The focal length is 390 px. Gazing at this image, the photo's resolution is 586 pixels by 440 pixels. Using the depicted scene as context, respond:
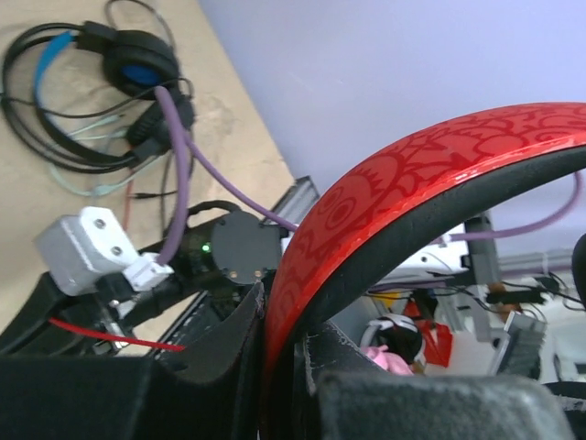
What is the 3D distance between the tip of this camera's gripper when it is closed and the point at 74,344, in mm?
197

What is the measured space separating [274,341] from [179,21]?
2.410 feet

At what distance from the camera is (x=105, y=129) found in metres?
0.55

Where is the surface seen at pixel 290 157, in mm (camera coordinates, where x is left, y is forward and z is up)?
(4, 895, 142)

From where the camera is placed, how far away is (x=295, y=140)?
0.86m

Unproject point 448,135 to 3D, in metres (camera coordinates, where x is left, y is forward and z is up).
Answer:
(-0.036, 0.090, 0.020)

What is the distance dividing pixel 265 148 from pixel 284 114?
0.09m

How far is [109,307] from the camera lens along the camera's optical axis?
271 mm

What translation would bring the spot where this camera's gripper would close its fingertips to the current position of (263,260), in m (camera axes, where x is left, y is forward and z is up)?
(0.021, 0.159, -0.005)

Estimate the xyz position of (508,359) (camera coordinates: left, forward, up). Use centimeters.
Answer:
(-37.6, 66.4, -24.3)

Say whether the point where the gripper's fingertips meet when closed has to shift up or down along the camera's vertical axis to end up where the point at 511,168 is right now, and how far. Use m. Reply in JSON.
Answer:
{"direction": "up", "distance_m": 0.037}

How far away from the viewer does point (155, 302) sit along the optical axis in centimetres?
31.5

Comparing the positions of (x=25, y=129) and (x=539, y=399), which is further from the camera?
(x=25, y=129)

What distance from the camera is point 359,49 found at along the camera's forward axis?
2.304 feet

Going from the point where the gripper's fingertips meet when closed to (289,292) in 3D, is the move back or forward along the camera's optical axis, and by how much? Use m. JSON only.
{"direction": "back", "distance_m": 0.057}

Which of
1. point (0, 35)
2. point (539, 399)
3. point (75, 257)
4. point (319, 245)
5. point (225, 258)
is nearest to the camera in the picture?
point (539, 399)

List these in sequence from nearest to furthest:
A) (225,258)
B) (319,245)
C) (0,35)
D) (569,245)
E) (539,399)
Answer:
(539,399)
(319,245)
(225,258)
(0,35)
(569,245)

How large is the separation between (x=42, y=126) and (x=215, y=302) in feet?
1.08

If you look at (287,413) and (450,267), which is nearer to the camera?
(287,413)

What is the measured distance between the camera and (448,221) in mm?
83

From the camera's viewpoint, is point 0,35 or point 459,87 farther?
point 459,87

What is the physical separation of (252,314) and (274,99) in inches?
30.31

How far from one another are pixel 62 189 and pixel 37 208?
0.04 m

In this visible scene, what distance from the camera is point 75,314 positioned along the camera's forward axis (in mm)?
262

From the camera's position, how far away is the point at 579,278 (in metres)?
0.13

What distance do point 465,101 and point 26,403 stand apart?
75.0cm

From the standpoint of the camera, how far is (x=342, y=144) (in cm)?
82.1
